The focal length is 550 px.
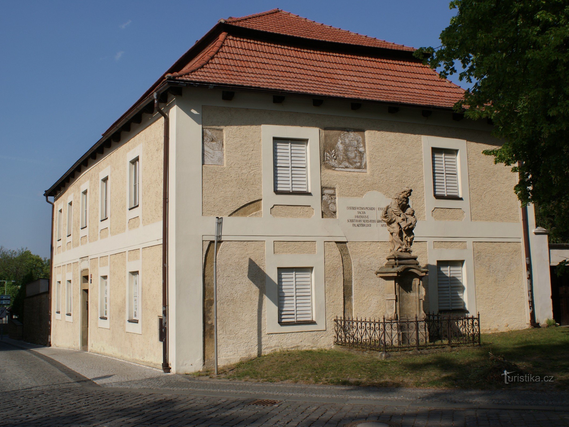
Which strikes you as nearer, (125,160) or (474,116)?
(474,116)

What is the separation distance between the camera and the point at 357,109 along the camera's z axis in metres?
14.3

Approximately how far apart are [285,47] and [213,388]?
375 inches

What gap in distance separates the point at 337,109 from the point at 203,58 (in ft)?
12.2

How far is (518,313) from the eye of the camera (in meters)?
15.6

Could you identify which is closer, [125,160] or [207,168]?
[207,168]

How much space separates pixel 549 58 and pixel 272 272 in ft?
24.1

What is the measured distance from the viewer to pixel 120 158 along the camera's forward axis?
16727mm

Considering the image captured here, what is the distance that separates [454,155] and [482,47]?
5572 millimetres

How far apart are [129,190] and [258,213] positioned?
470 cm

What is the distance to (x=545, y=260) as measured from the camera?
16.3 metres

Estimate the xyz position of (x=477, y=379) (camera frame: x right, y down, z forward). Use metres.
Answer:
(3.31, 2.84, 9.30)

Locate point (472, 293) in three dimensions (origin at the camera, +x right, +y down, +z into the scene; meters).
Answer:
(5.21, 2.22, 15.04)

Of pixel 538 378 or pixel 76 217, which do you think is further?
pixel 76 217

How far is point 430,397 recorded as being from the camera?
8426mm

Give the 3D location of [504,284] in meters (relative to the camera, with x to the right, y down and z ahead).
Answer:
(6.30, 2.02, 15.57)

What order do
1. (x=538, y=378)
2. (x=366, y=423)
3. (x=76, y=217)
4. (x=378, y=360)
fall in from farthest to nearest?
(x=76, y=217) → (x=378, y=360) → (x=538, y=378) → (x=366, y=423)

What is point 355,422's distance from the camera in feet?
23.0

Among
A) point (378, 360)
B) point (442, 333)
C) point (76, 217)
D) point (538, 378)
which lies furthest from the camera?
point (76, 217)

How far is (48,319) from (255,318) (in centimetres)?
1712

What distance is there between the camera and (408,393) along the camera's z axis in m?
8.75

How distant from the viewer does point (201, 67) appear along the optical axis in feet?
42.7

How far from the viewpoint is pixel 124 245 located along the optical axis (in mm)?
15710
